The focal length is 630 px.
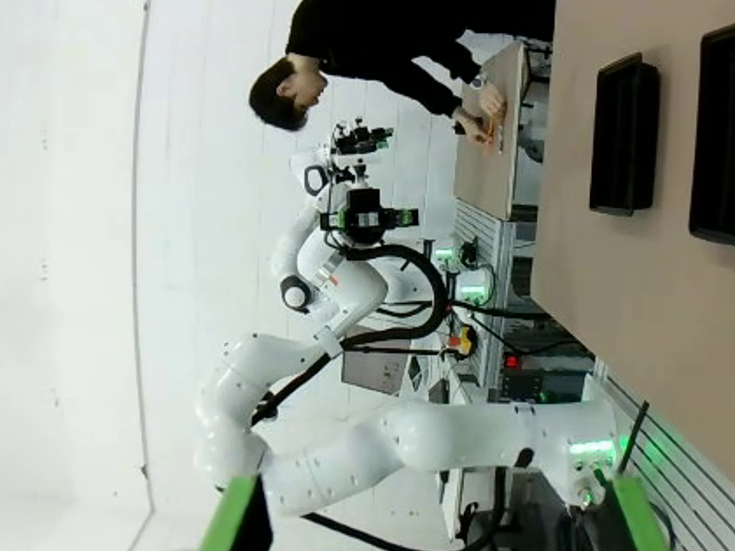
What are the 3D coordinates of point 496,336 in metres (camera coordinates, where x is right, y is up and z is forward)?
(0.442, -0.210, 2.119)

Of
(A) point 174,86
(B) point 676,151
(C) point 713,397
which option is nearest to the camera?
(C) point 713,397

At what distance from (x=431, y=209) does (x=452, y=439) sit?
9.232 feet

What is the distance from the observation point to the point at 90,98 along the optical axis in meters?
3.336

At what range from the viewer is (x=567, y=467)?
98.5cm

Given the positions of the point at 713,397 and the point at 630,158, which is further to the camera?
the point at 630,158

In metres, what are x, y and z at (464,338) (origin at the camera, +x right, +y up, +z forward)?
(0.366, -0.238, 2.344)

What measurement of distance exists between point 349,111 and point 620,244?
2.992m

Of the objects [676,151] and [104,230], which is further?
[104,230]

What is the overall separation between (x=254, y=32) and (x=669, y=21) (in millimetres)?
3177

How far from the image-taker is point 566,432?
38.97 inches

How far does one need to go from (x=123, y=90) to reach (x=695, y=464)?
3478 mm

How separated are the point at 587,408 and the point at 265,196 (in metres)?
2.806

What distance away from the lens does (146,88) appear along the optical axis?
11.207ft

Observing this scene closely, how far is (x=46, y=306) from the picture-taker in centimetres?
352.6

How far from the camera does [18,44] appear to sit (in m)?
3.222

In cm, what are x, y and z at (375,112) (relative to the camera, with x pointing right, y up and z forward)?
(3.6, 94.9, 357.5)

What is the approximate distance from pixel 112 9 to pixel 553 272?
3.278 meters

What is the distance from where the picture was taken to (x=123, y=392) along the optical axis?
144.37 inches

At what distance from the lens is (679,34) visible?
587 mm

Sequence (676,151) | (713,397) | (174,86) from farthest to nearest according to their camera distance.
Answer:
(174,86) → (676,151) → (713,397)

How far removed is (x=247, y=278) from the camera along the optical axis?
363.9 cm
